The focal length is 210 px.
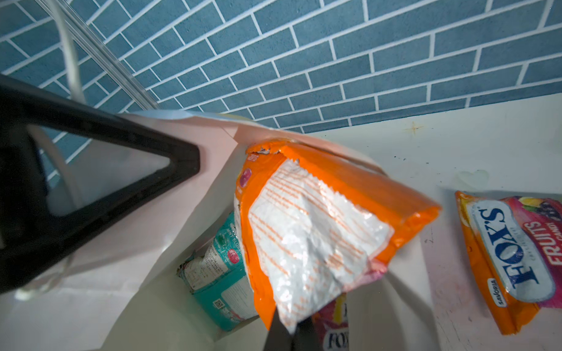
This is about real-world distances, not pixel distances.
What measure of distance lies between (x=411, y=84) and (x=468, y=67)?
8.2 cm

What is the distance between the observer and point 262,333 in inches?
11.03

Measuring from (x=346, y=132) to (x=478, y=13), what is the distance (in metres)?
0.251

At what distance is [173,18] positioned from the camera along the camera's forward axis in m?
0.445

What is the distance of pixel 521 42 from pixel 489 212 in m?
0.268

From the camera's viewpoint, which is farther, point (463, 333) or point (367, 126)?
point (367, 126)

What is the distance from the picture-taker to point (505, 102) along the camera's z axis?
0.357 metres

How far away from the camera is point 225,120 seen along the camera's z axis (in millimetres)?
114

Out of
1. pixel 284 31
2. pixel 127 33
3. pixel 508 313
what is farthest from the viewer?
pixel 127 33

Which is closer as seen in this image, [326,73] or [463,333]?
[463,333]

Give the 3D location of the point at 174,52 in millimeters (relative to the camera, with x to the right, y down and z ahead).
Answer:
(-249, -270, 508)

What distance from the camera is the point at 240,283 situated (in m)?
0.247

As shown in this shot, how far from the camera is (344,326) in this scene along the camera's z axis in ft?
0.250

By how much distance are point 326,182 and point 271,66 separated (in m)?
0.438

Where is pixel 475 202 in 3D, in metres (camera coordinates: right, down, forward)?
(0.223, 0.029, 0.226)

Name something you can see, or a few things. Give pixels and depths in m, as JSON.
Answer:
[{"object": "orange-and-white packet", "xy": [308, 228], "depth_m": 0.072}, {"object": "teal packet", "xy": [219, 277], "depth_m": 0.246}]

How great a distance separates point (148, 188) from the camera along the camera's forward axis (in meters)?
0.107

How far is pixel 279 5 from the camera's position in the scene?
1.195 feet
